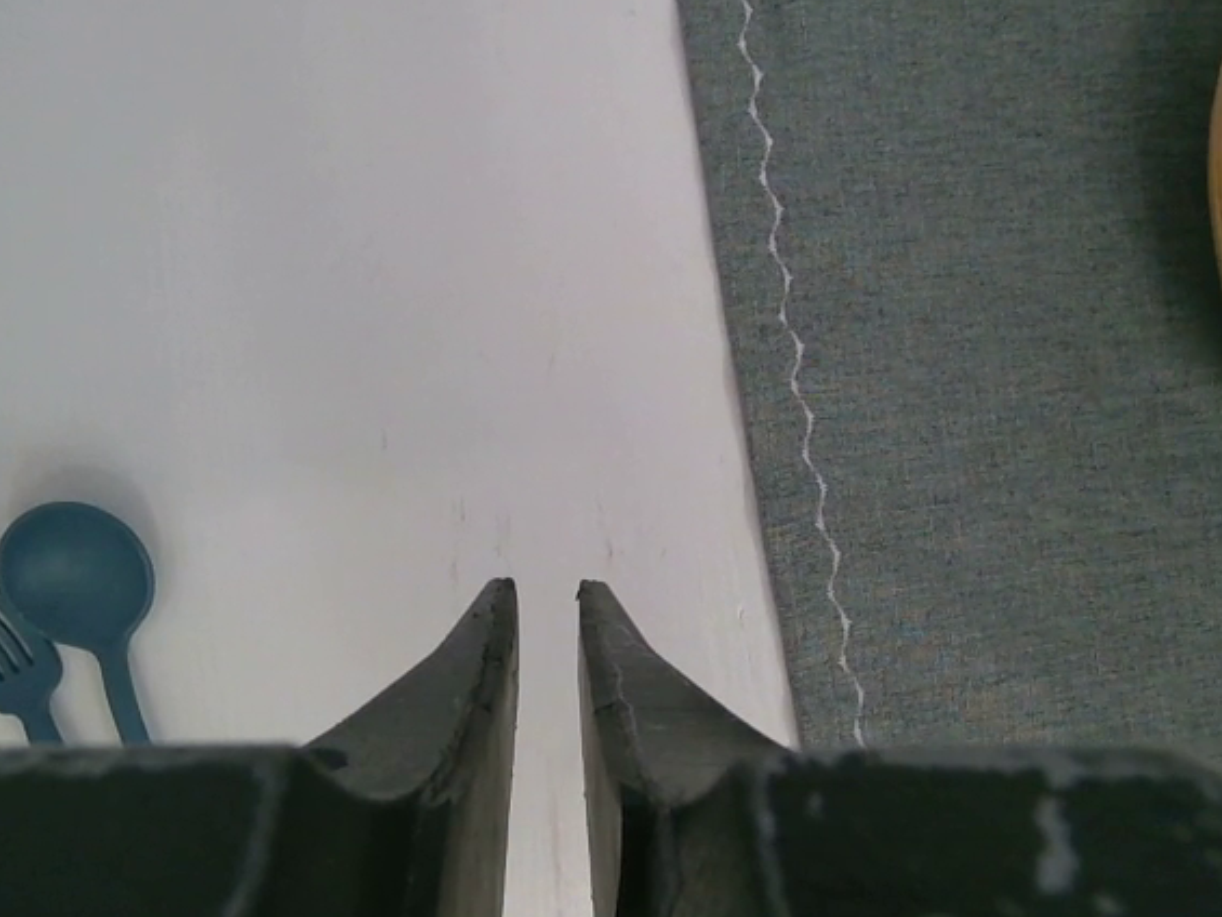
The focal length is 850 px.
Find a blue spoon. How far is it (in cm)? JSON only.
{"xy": [72, 567], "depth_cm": 23.8}
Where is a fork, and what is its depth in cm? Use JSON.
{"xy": [11, 658], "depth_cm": 24.8}
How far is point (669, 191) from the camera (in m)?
0.275
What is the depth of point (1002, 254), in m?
0.281
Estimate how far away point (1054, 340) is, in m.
0.281
